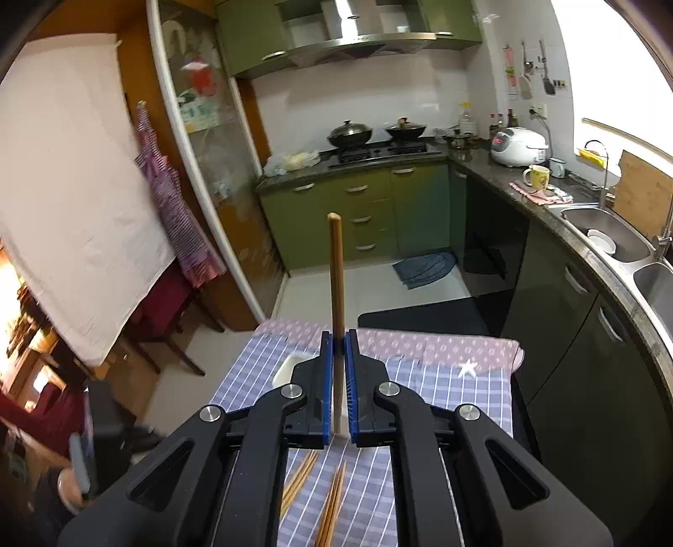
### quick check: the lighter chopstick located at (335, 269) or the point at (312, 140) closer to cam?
The lighter chopstick located at (335, 269), it seems.

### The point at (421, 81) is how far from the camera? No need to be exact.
1.5 m.

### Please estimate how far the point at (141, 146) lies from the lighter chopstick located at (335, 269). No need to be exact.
Just about 1.4 m.

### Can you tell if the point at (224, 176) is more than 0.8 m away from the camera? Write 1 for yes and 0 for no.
1

